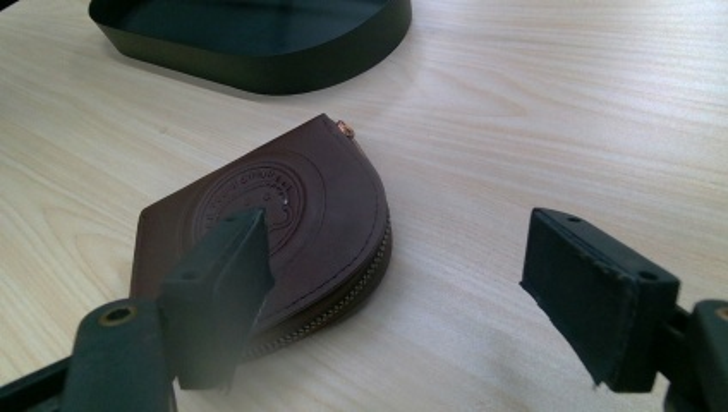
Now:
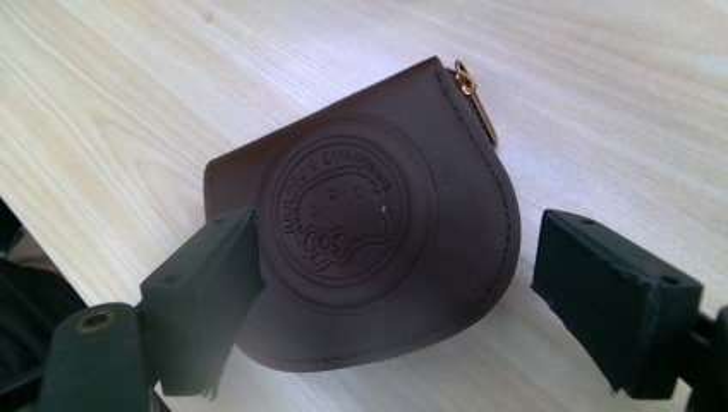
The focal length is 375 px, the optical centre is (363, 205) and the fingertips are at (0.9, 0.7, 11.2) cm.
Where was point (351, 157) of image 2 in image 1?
[262, 175]
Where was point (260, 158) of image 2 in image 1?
[190, 192]
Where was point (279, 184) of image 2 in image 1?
[204, 204]
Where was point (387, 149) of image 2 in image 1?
[290, 166]
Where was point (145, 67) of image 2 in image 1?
[101, 167]
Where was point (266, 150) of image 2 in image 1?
[196, 186]
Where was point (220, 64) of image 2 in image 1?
[168, 158]
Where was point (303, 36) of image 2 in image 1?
[236, 134]
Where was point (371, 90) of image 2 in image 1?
[280, 136]
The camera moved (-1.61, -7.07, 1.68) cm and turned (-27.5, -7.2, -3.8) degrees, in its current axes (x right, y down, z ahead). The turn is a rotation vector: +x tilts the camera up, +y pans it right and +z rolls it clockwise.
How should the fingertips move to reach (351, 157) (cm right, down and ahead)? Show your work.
Match in image 1: (262, 175)
Lens distortion: small
Corrected for the turn = (262, 175) rotated by (27.5, 7.2, 3.8) degrees = (308, -33)
Shift in y = -33 − 157 = -190 px
Pixels from centre = -33 − 205 = -238 px
Depth = (focal length × move down − pixels from centre × move ahead) / shift = (375 × (-7.07) − (-238) × 1.68) / (-190) = (-2651.25 − (-399.84)) / (-190) = -2251.41 / (-190) = 11.8 cm
Right of the camera = (x − centre x) × depth / focal length = (351 − 363) × 11.8 / 375 = -0.4 cm
Down from the camera = (y − centre y) × depth / focal length = (157 − 205) × 11.8 / 375 = -1.5 cm
Offset = (right, down, depth) − fingertips = (-0.4, -1.5, 11.8) − (0.9, 0.7, 11.2) = (-1.3, -2.2, 0.6) cm
If I closed now, would that point be between the fingertips? no
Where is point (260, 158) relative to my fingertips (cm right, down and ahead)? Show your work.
Match in image 1: (190, 192)
Lens distortion: small
Corrected for the turn = (190, 192) rotated by (27.5, 7.2, 3.8) degrees = (232, -13)
Shift in y = -13 − 158 = -171 px
Pixels from centre = -13 − 205 = -218 px
Depth = (focal length × move down − pixels from centre × move ahead) / shift = (375 × (-7.07) − (-218) × 1.68) / (-171) = (-2651.25 − (-366.24)) / (-171) = -2285.01 / (-171) = 13.4 cm
Right of the camera = (x − centre x) × depth / focal length = (260 − 363) × 13.4 / 375 = -3.7 cm
Down from the camera = (y − centre y) × depth / focal length = (158 − 205) × 13.4 / 375 = -1.7 cm
Offset = (right, down, depth) − fingertips = (-3.7, -1.7, 13.4) − (0.9, 0.7, 11.2) = (-4.6, -2.4, 2.2) cm
If I closed now, would that point be between the fingertips? no
